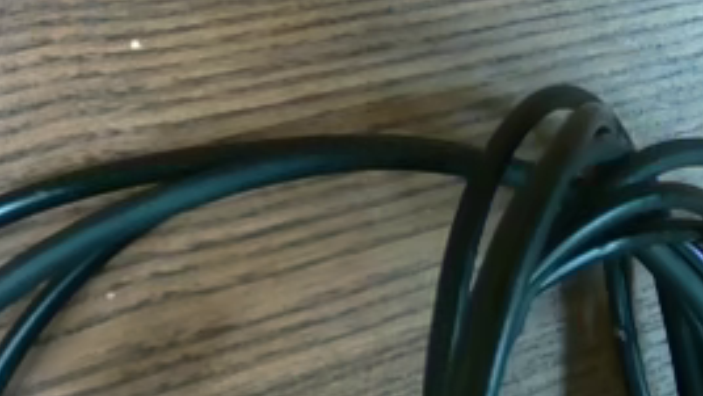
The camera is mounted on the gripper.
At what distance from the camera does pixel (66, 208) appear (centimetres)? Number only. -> 11.4
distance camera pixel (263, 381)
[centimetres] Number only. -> 12.5
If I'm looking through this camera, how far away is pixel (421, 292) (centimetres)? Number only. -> 13.1
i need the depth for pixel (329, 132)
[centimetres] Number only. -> 12.3
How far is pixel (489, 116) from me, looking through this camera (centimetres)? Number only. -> 13.0
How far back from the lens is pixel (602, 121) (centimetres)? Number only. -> 12.1
